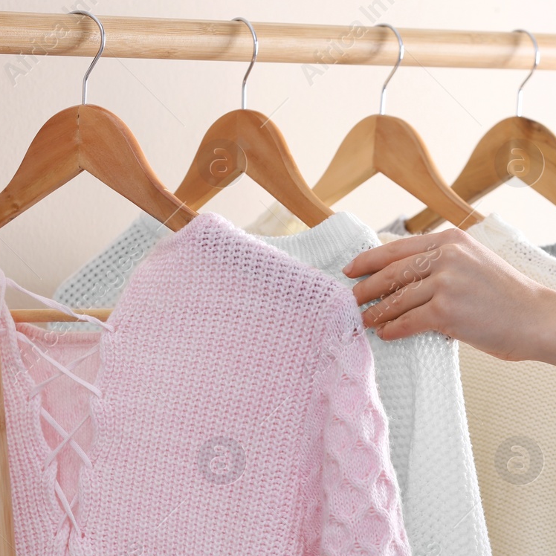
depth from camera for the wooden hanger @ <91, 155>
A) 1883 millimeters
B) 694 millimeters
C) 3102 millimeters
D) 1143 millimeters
D
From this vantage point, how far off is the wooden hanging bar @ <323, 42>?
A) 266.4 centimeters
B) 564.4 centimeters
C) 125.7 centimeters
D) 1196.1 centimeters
C
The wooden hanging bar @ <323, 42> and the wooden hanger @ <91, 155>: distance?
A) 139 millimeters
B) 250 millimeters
B
